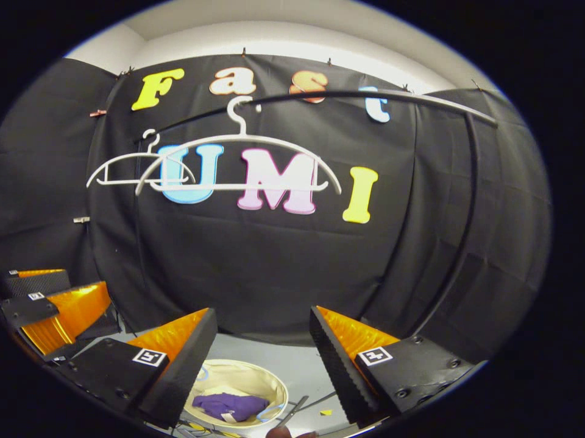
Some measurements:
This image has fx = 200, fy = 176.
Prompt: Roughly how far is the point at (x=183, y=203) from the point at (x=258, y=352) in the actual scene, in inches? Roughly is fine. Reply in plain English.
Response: Roughly 41 inches.

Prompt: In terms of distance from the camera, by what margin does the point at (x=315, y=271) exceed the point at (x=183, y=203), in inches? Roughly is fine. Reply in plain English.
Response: I'd say 6 inches.

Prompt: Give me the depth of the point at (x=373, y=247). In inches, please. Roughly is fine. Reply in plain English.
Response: Its depth is about 39 inches.

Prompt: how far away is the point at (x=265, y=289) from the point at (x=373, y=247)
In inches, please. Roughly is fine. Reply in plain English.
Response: Best guess: 24 inches.

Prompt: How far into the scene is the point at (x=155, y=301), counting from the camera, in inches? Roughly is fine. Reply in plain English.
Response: I'd say 34 inches.

